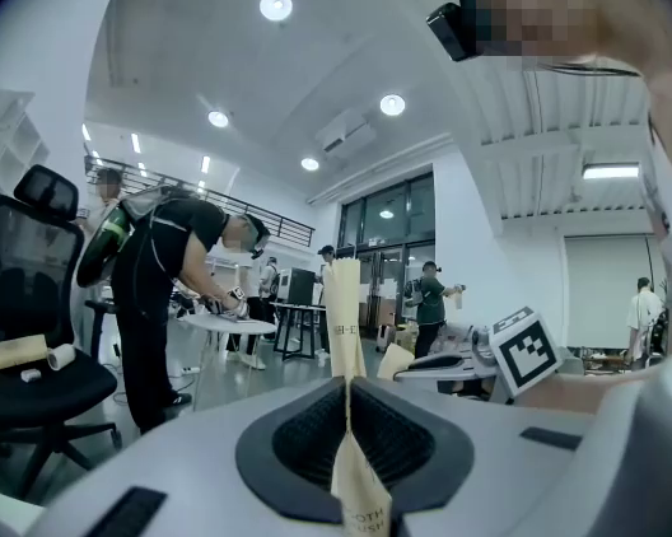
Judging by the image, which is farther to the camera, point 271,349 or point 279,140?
point 279,140

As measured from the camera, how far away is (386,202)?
206.09 inches

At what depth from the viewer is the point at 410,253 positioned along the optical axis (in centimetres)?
443.7

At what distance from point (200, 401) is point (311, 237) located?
606.9cm

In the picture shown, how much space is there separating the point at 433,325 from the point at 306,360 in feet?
6.110

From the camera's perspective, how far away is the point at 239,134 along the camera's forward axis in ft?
15.617

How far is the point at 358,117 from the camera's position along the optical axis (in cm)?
392.1

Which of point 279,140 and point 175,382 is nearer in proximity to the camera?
point 175,382

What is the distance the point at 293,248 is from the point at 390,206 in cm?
324.0

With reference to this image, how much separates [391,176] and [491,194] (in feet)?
10.497

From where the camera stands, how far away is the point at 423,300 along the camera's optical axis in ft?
8.421

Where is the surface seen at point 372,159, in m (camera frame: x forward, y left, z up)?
(5.025, -1.005, 3.101)

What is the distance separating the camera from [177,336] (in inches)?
91.86

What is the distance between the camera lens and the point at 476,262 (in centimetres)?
296.2

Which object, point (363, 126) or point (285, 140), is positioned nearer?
point (363, 126)

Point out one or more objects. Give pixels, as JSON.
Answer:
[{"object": "black office chair", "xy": [36, 398]}]

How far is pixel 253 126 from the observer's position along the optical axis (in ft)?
14.994

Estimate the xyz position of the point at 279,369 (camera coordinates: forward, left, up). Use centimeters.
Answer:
(195.7, 65.0, -113.9)
